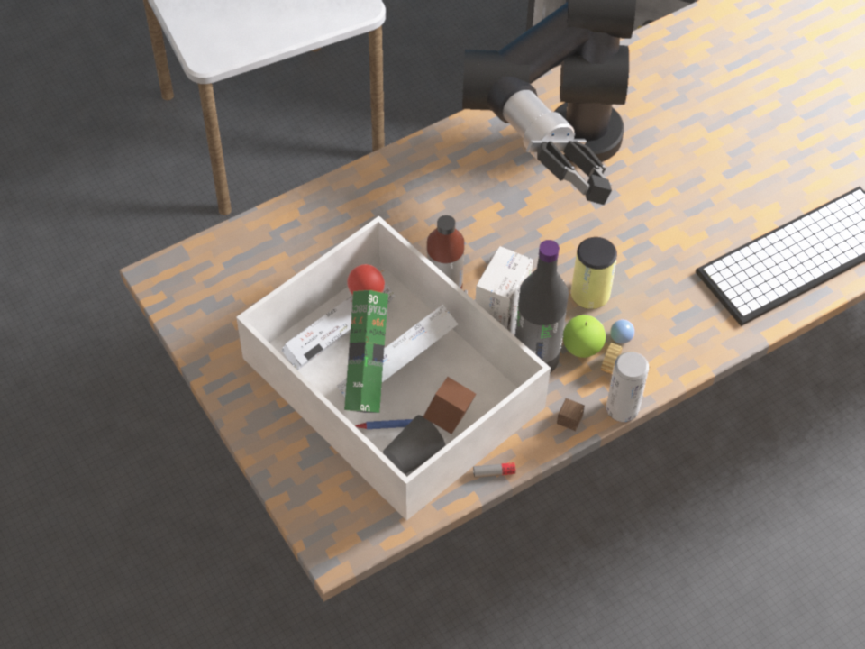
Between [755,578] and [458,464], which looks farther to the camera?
[755,578]

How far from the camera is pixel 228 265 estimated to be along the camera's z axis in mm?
2683

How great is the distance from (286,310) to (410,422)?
0.29 meters

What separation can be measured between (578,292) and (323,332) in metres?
0.43

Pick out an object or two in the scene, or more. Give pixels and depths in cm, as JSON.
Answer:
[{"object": "box", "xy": [414, 342], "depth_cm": 248.3}, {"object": "can", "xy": [593, 272], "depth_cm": 255.0}]

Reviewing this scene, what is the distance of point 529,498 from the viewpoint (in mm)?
3158

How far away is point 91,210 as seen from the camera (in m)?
3.55

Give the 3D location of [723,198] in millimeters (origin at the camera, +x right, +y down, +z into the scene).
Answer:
(515, -222, 2776)

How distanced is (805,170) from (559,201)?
450 mm

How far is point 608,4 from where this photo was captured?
8.545 feet

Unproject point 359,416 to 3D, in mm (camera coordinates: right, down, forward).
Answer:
(-117, 148, 2516)

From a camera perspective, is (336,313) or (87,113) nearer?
(336,313)

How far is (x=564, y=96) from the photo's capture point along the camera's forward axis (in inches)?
106.01

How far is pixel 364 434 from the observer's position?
2498 mm

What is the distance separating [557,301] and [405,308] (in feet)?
1.07

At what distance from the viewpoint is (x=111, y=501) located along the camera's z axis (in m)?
3.14

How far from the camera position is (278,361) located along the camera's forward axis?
2.44m

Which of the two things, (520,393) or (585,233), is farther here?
(585,233)
